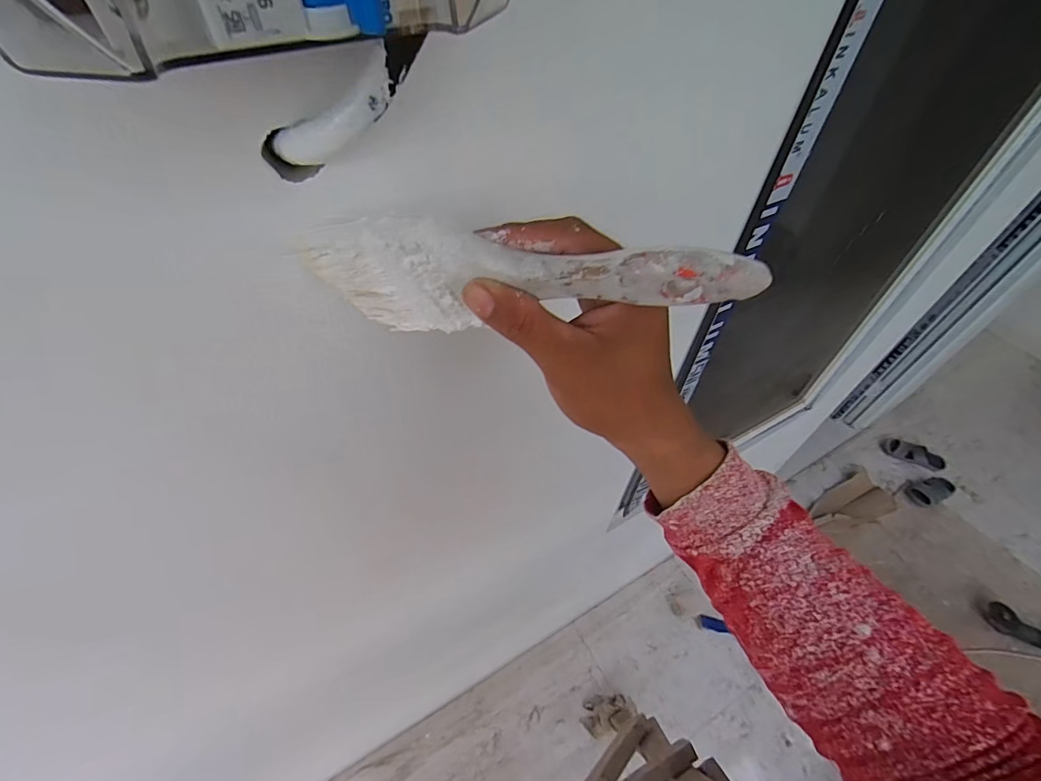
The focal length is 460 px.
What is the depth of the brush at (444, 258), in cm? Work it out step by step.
Edge pixels: (313, 273), (772, 276)
Physical size across the view ~ 21.3 cm
Size in the image = sqrt((772 - 313)**2 + (276 - 273)**2) = 459 px
Distance from the camera = focal length * physical size / size in the image = 460 * 21.3 / 459 = 21.3 cm
